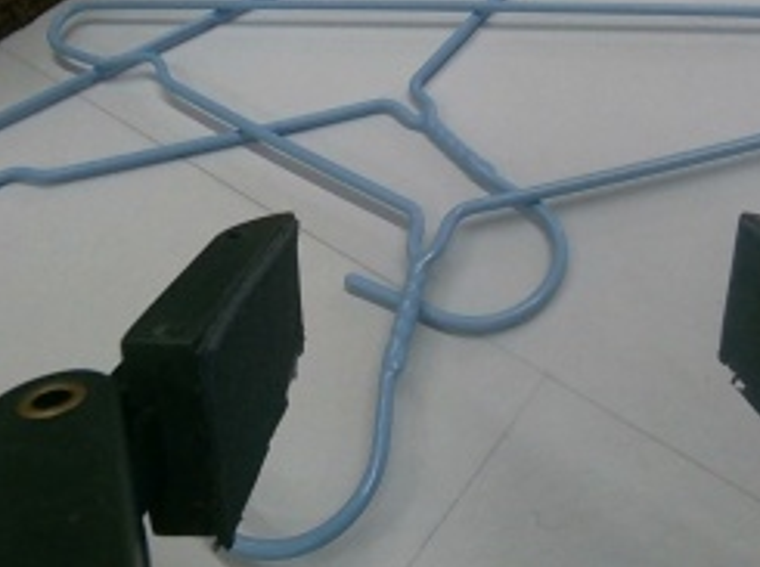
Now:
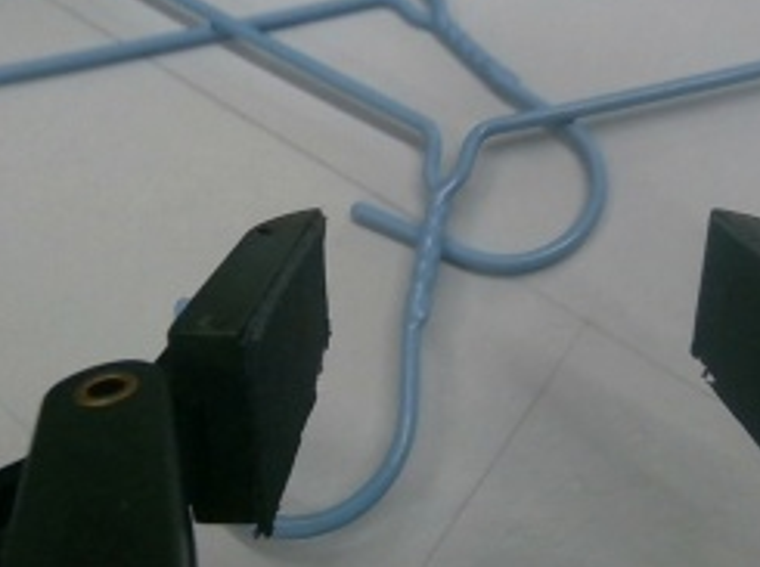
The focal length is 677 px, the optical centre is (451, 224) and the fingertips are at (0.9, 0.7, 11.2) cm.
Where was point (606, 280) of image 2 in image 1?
[565, 339]
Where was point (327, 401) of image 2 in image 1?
[309, 443]
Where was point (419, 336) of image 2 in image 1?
[394, 384]
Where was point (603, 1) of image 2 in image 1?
[570, 102]
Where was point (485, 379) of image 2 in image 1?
[452, 424]
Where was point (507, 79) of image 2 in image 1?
[484, 168]
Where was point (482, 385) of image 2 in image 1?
[449, 430]
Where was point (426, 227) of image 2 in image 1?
[406, 292]
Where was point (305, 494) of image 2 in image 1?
[278, 521]
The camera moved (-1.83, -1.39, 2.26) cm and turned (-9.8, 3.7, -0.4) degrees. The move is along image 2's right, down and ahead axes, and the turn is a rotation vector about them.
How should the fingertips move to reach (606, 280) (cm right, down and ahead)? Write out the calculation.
Same point in image 1: (565, 339)
Lens distortion: small
With the camera's turn undone = (565, 339) rotated by (9.8, -3.7, 0.4) degrees = (519, 222)
Disparity in x = 519 − 606 = -87 px
Pixels from centre = 519 − 451 = 68 px
Depth = (focal length × move right − pixels from centre × move ahead) / disparity = (677 × (-1.83) − 68 × 2.26) / (-87) = (-1238.91 − 153.68) / (-87) = -1392.59 / (-87) = 16.0 cm
Right of the camera = (x − centre x) × depth / focal length = (606 − 451) × 16.0 / 677 = 3.7 cm
Down from the camera = (y − centre y) × depth / focal length = (280 − 224) × 16.0 / 677 = 1.3 cm
Offset = (right, down, depth) − fingertips = (3.7, 1.3, 16.0) − (0.9, 0.7, 11.2) = (2.8, 0.6, 4.8) cm
Between the fingers? no
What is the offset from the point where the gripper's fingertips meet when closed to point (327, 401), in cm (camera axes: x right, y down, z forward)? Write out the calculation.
Same point in image 1: (309, 443)
Lens distortion: small
With the camera's turn undone = (309, 443) rotated by (9.8, -3.7, 0.4) degrees = (268, 322)
Disparity in y = 322 − 401 = -79 px
Pixels from centre = 322 − 224 = 98 px
Depth = (focal length × move down − pixels from centre × move ahead) / disparity = (677 × (-1.39) − 98 × 2.26) / (-79) = (-941.03 − 221.48) / (-79) = -1162.51 / (-79) = 14.7 cm
Right of the camera = (x − centre x) × depth / focal length = (327 − 451) × 14.7 / 677 = -2.7 cm
Down from the camera = (y − centre y) × depth / focal length = (401 − 224) × 14.7 / 677 = 3.8 cm
Offset = (right, down, depth) − fingertips = (-2.7, 3.8, 14.7) − (0.9, 0.7, 11.2) = (-3.6, 3.1, 3.5) cm
Between the fingers? no
